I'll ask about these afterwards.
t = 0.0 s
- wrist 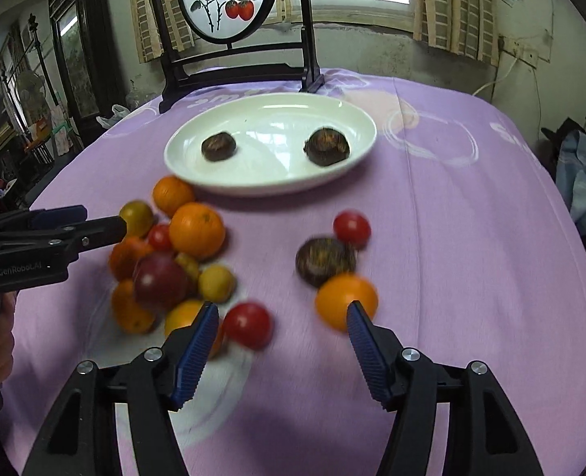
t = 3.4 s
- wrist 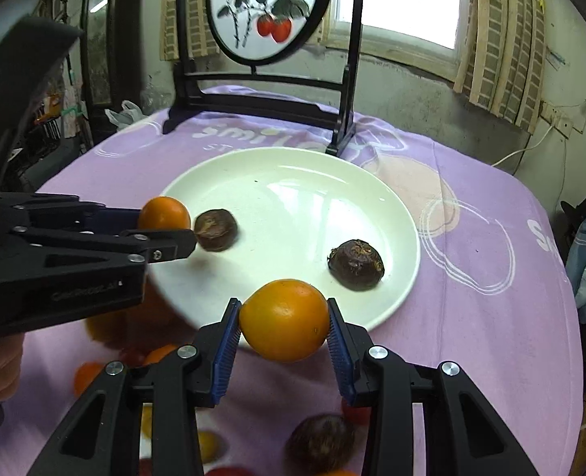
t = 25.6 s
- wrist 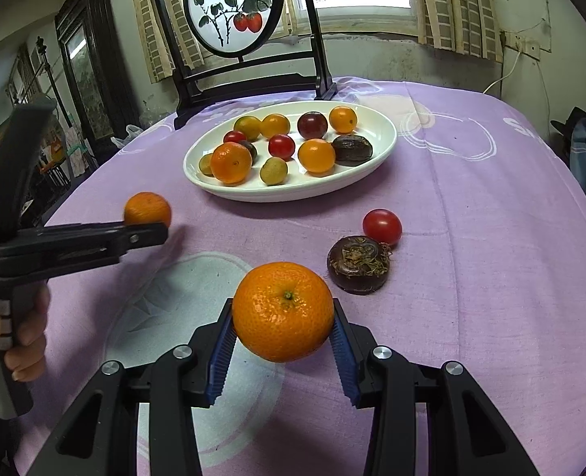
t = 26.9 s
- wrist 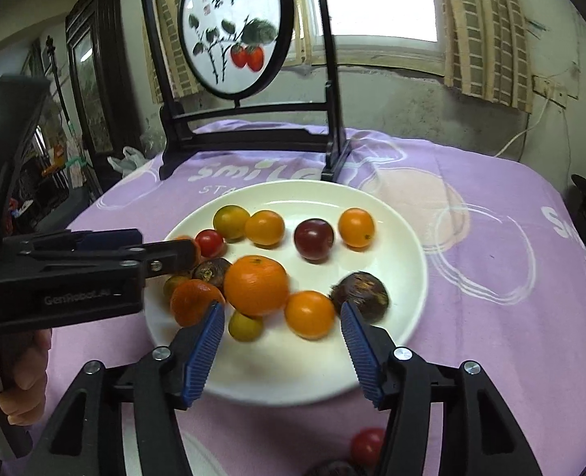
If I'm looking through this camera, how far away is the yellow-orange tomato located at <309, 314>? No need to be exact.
about 161mm
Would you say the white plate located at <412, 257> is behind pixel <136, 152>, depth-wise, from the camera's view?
no
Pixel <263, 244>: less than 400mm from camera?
yes
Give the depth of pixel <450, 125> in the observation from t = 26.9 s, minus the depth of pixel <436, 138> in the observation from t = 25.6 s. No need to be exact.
477mm
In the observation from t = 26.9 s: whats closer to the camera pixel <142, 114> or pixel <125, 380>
pixel <125, 380>
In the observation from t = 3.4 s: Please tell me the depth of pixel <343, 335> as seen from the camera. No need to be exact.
about 90mm
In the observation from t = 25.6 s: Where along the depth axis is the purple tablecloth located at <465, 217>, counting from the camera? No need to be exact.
about 183mm
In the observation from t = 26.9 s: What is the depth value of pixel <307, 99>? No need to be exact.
about 912mm
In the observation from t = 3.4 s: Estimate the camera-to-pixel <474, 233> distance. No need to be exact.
about 254mm
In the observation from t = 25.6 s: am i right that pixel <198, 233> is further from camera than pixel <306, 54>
no
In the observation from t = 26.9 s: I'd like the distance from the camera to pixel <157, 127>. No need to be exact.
about 1256mm
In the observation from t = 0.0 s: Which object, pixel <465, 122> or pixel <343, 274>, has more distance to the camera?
pixel <465, 122>
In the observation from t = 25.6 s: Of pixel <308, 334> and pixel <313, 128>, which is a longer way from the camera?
pixel <313, 128>
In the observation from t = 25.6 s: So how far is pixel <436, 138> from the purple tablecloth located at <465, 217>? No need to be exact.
about 146mm
